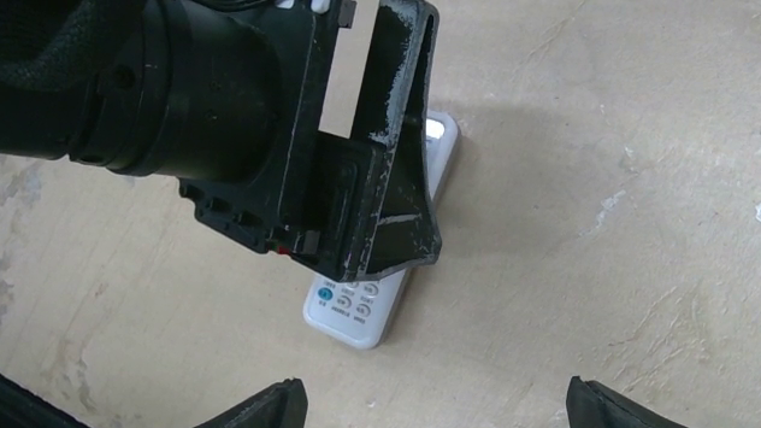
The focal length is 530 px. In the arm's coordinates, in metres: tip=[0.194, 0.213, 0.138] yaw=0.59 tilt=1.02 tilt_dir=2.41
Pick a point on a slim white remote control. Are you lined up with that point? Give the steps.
Slim white remote control: pixel (346, 309)
Spot straight below the gripper: (531, 379)
Error right in the picture ≈ -0.093 m
Error up in the picture ≈ 0.037 m
Picture right, in the arm's axes = (cos(yaw), sin(yaw)) = (cos(0.59), sin(0.59)) = (0.831, 0.556)
Picture up, in the arm's axes = (-sin(yaw), cos(yaw)) = (-0.556, 0.831)
Move = error right × picture right + error up × picture up = -0.093 × (0.831, 0.556) + 0.037 × (-0.556, 0.831) = (-0.098, -0.021) m
New position = tip + move = (0.194, 0.213) + (-0.098, -0.021) = (0.096, 0.192) m
Distance to move = √((-0.098)² + (-0.021)²) = 0.100 m
Lined up (within 0.02 m)? 0.100 ≥ 0.02, so no
